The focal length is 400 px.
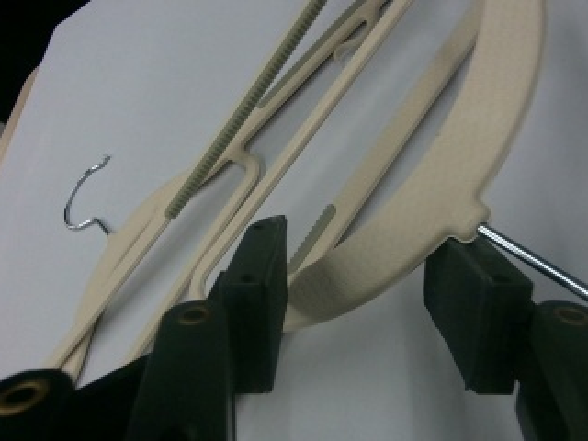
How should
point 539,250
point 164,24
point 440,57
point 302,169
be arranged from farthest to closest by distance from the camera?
point 164,24 > point 302,169 > point 440,57 > point 539,250

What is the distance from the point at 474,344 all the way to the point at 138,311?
0.582 feet

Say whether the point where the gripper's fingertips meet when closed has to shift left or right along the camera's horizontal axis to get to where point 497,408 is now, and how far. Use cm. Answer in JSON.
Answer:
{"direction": "right", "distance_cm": 3.7}

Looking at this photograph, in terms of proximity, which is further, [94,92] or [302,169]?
[94,92]

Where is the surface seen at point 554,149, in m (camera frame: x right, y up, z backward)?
(0.085, 0.023, -0.123)

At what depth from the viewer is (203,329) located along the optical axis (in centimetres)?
6.6

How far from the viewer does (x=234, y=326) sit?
0.076 m

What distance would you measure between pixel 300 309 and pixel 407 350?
1.88 inches

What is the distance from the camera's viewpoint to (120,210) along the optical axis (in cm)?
25.5

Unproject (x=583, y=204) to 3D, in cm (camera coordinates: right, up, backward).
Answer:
(8.7, 0.5, -11.2)

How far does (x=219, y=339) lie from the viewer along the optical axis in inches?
2.52

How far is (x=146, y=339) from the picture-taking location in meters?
0.195

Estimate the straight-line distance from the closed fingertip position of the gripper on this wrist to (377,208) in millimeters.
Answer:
38

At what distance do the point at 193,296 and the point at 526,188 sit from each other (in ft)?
0.458

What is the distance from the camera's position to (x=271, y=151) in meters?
0.198

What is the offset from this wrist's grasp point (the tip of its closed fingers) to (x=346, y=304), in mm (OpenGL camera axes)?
(-6, -12, 19)

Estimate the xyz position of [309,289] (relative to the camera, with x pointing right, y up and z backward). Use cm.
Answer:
(0.4, -1.7, -9.8)

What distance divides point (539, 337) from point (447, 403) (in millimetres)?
63

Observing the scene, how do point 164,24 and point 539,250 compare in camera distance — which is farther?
point 164,24

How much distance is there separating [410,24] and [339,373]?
0.153m

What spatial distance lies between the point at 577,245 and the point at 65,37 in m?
0.515

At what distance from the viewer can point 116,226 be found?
25.0cm

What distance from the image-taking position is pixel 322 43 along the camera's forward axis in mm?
200

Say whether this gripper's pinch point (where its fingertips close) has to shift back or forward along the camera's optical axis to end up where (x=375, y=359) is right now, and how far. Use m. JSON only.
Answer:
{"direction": "forward", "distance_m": 0.019}

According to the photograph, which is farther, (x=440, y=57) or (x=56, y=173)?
(x=56, y=173)

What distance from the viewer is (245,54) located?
244 millimetres

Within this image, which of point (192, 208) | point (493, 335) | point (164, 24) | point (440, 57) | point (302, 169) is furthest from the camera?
point (164, 24)
